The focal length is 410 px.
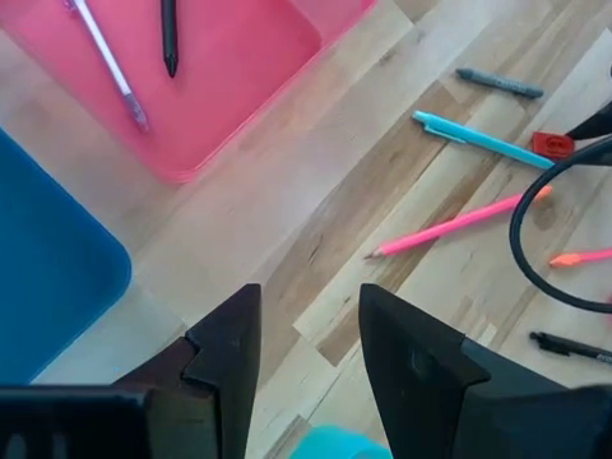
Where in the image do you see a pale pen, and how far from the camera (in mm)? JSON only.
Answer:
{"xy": [105, 58], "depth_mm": 261}

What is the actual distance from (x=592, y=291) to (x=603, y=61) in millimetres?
223

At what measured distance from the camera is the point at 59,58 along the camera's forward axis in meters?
0.255

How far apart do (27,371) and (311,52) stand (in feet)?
0.945

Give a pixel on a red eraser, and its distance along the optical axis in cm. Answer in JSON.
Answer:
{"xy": [552, 144], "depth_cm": 37.7}

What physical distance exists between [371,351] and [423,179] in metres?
0.260

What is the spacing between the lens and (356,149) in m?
0.318

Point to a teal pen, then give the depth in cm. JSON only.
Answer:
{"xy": [478, 138], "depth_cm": 34.9}

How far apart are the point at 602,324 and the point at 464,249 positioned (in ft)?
0.508

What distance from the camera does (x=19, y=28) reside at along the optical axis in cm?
24.9

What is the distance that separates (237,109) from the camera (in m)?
0.291

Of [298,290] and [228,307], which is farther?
[298,290]

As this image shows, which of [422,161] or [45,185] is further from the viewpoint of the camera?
[422,161]

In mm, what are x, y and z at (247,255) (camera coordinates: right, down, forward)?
(-40, 18, 282)

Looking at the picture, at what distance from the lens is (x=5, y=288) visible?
0.232 m

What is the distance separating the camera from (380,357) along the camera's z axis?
0.091m

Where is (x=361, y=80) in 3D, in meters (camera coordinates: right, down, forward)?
(0.043, -0.116, 0.327)

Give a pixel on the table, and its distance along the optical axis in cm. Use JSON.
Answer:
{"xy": [290, 242], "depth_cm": 29.3}

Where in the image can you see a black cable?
(532, 276)

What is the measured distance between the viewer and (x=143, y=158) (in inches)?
10.49

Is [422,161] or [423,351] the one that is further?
[422,161]

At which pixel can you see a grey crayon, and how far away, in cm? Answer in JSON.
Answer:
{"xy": [504, 84], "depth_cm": 36.9}

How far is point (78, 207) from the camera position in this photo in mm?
205
